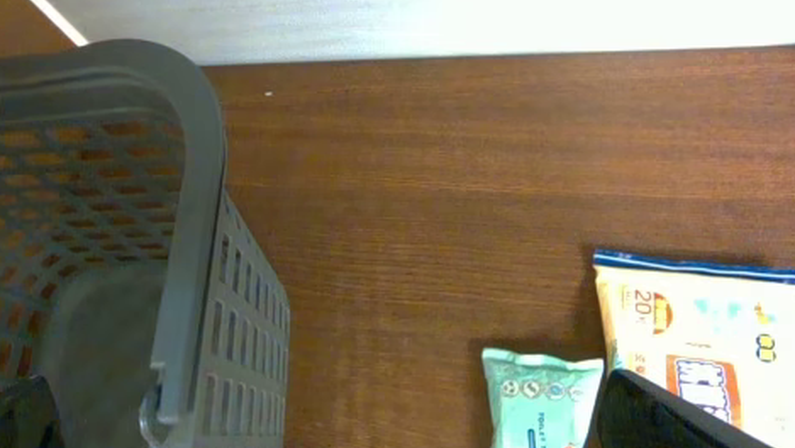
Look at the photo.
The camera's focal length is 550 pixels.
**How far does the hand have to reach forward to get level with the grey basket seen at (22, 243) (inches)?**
Estimated 12.8 in.

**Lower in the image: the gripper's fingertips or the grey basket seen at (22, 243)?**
In the image, the gripper's fingertips appear lower than the grey basket seen at (22, 243).

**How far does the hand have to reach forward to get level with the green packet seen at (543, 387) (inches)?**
Estimated 9.1 in.

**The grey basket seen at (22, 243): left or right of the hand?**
left

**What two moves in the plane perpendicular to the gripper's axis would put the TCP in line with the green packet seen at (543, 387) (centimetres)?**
Shift 15.3 cm to the right and 21.8 cm down.

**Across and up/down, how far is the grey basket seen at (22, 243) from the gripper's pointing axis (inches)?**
To center the grey basket seen at (22, 243) on the tool axis, the gripper moves 10.2 in to the left and 6.0 in down.

